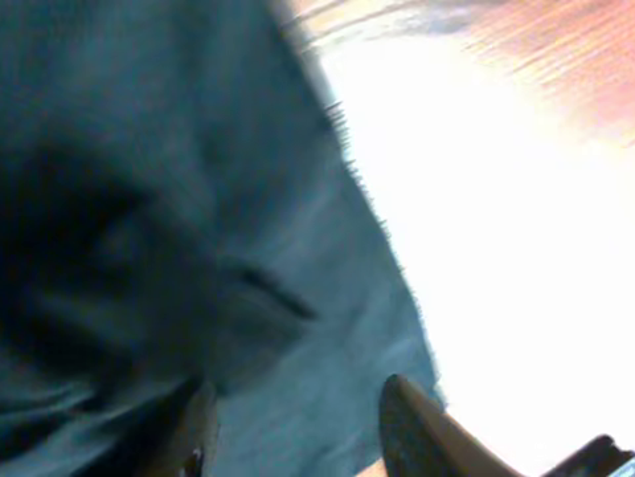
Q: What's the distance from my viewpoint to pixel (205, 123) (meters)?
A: ~0.101 m.
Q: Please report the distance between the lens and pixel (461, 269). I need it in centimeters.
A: ~16.7 cm.
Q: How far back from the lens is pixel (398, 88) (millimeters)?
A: ~121 mm.
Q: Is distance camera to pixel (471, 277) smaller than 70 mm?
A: No.
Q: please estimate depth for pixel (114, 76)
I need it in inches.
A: ~3.5 in.
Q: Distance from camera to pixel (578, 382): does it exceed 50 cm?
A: No.
